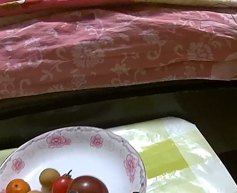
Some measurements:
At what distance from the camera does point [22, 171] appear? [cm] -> 25 cm from the camera.
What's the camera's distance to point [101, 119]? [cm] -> Estimated at 32 cm.
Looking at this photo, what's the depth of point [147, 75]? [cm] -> Roughly 32 cm from the viewpoint.
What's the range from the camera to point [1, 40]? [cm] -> 29 cm or so.
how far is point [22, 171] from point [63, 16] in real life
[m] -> Best guess: 0.22 m.
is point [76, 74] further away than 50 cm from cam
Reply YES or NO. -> NO
